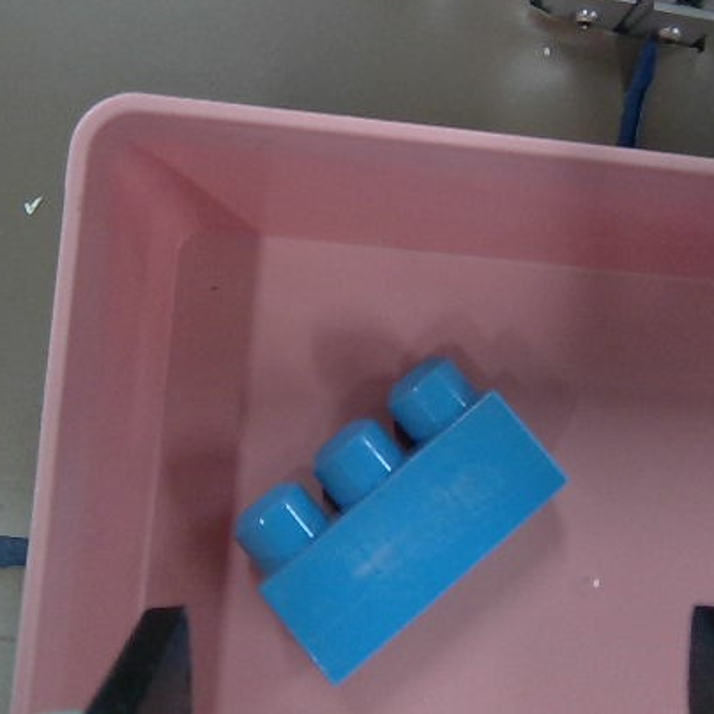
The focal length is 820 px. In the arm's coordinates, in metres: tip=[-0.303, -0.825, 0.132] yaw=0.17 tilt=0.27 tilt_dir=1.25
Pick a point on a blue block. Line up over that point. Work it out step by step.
Blue block: at (398, 531)
Where the gripper would land: (389, 548)
Offset right in the image ≈ 0.003 m
Offset up in the image ≈ 0.006 m
Image right, in the arm's axes = (cos(yaw), sin(yaw)) = (cos(0.17), sin(0.17)) = (0.986, 0.169)
Image up, in the arm's axes = (-sin(yaw), cos(yaw)) = (-0.169, 0.986)
Move = offset right × image right + offset up × image up = 0.003 × (0.986, 0.169) + 0.006 × (-0.169, 0.986) = (0.002, 0.006) m
New position = tip + move = (-0.303, -0.825) + (0.002, 0.006) = (-0.301, -0.819) m
Distance to move = √(0.002² + 0.006²) = 0.006 m
Already lined up (within 0.02 m)? 0.006 < 0.02, so yes
